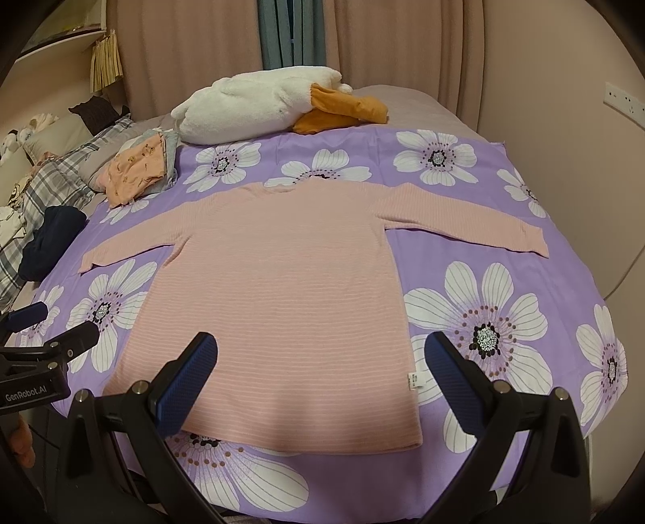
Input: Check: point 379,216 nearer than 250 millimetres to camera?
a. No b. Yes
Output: a. No
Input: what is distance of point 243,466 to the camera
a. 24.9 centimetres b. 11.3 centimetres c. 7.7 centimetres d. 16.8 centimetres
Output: d. 16.8 centimetres
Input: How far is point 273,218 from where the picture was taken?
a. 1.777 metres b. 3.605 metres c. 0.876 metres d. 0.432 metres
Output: d. 0.432 metres
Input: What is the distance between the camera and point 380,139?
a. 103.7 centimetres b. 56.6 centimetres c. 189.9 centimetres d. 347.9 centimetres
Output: b. 56.6 centimetres
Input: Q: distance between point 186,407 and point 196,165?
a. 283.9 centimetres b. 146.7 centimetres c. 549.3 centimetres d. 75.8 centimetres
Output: d. 75.8 centimetres
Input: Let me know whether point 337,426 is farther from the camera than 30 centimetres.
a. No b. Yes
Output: a. No
